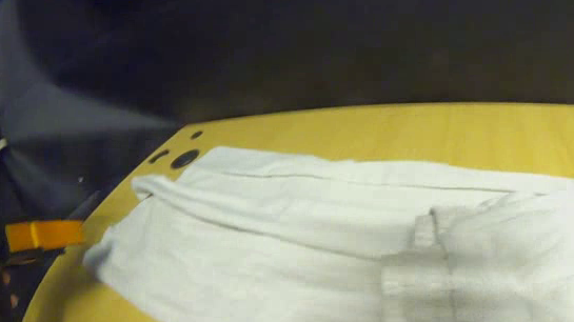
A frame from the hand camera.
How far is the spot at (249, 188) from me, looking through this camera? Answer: roughly 14.7in
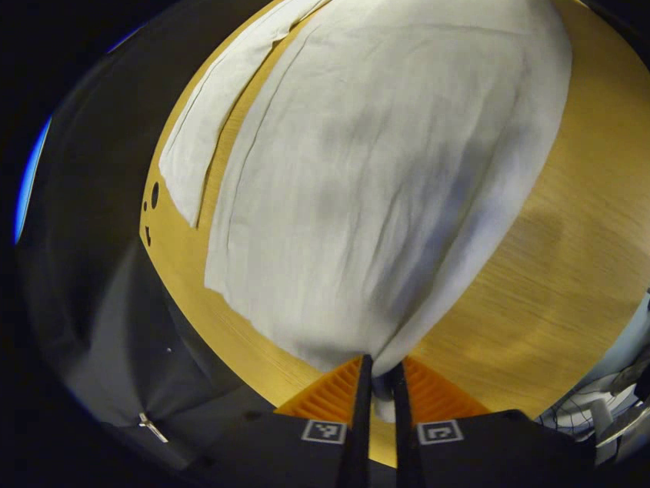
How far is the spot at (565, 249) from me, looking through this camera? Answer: roughly 3.3in
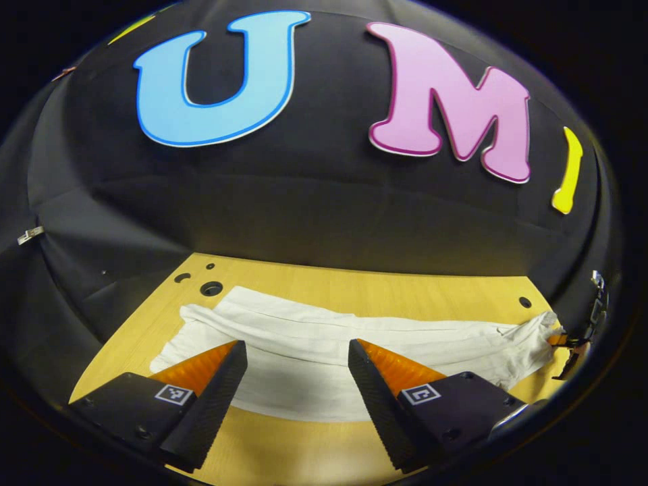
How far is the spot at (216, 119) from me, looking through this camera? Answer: roughly 9.8in
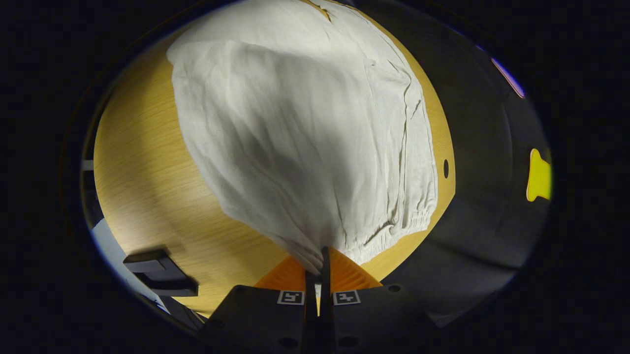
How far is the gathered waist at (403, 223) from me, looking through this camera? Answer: roughly 7.6in
